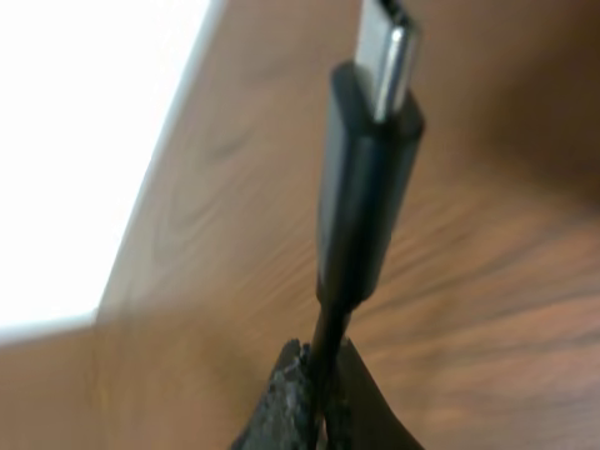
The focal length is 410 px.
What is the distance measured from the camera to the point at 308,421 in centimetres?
6.5

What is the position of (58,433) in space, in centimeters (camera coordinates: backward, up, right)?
(-76.2, -39.0, -45.2)

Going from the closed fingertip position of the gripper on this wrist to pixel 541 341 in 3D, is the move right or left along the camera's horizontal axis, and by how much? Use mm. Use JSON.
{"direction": "right", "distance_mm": 87}

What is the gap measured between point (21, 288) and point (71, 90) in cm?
44.1

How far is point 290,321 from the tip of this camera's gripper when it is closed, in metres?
0.184

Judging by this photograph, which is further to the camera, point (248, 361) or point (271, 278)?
point (248, 361)

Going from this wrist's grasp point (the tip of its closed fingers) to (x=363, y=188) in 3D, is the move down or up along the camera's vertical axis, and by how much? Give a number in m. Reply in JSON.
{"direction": "up", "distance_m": 0.040}

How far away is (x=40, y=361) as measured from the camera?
2.640 feet

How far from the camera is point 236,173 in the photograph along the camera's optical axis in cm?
32.1

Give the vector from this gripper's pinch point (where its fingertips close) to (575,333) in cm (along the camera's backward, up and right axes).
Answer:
(-4.2, -0.3, 9.3)

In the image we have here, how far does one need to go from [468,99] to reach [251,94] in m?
0.174

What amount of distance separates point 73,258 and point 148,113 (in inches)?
12.81

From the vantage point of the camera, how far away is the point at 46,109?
1.199 feet

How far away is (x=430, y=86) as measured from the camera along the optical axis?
17.6cm

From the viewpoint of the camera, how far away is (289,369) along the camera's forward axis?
0.265 ft

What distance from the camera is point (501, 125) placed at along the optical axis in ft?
0.500

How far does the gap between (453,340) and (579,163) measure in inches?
3.45

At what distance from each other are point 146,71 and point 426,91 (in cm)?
28.4

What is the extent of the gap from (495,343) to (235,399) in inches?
10.06

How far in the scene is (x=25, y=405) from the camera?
75.7 centimetres

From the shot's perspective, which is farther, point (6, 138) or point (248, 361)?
point (6, 138)

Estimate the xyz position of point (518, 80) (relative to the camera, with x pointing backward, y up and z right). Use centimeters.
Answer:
(-14.6, 5.3, 8.0)

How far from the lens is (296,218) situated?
262 millimetres

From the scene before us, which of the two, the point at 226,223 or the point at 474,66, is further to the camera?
the point at 226,223

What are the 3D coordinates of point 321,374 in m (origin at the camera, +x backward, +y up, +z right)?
(-0.079, -0.029, 0.004)

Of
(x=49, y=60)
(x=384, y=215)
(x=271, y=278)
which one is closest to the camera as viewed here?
(x=384, y=215)

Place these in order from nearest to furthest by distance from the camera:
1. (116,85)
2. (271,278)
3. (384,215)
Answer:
(384,215) → (271,278) → (116,85)
